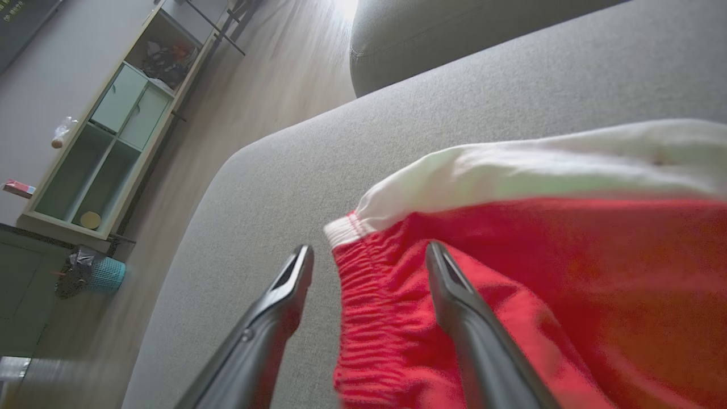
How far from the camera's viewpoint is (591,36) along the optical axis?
0.641 ft

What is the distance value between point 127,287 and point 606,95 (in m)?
1.879

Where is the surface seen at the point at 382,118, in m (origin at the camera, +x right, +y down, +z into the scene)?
(0.019, -0.084, 0.280)

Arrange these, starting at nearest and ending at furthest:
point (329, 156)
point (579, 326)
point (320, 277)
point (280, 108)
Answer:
point (579, 326)
point (320, 277)
point (329, 156)
point (280, 108)

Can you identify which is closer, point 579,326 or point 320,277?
point 579,326

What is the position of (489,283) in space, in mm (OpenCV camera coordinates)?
(52, 33, 115)

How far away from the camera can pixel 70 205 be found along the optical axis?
144.9 centimetres

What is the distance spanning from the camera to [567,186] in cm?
12.7

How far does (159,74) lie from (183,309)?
209.0 centimetres

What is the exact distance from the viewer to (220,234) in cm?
36.2

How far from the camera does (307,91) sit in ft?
3.745

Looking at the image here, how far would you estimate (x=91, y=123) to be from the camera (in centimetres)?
144.7

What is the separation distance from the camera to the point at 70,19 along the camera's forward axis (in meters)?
1.518

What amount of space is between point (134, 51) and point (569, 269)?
2.488m

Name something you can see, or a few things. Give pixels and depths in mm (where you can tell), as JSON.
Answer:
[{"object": "open shelf", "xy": [108, 142], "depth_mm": 1564}, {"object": "garment", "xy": [511, 284]}]

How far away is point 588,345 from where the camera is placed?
11.1 cm

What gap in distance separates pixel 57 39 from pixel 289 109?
1580mm

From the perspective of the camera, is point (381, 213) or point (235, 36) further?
point (235, 36)
